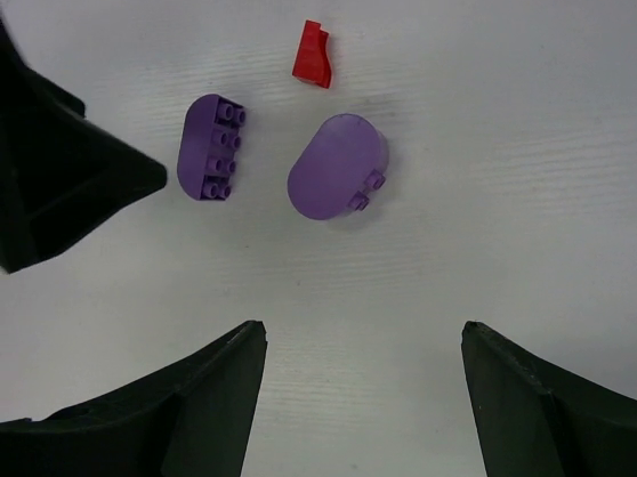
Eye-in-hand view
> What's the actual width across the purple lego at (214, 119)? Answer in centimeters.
3.4 cm.
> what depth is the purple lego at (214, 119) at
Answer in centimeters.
26.2 cm.
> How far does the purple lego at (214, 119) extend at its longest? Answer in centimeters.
6.2 cm.
